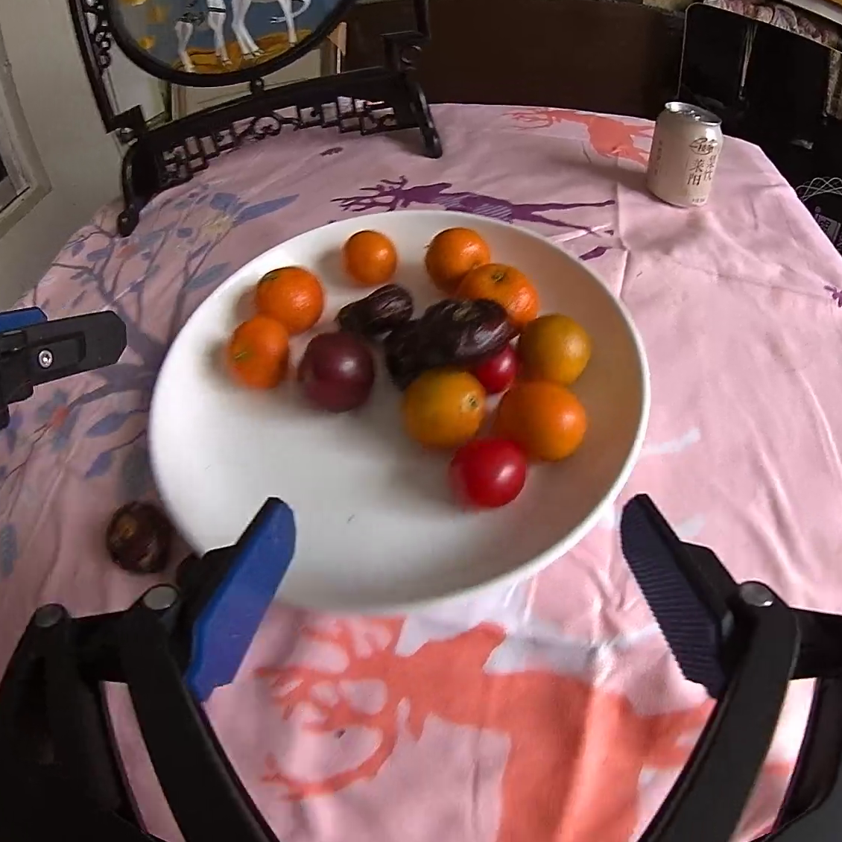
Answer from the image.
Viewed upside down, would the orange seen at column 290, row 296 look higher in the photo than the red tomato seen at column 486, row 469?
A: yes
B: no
B

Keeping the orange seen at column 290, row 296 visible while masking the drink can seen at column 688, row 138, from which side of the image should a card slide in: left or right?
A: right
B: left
A

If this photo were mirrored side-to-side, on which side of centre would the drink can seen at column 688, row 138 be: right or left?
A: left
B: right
A

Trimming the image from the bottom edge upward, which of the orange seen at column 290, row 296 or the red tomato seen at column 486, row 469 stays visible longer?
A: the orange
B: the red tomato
A

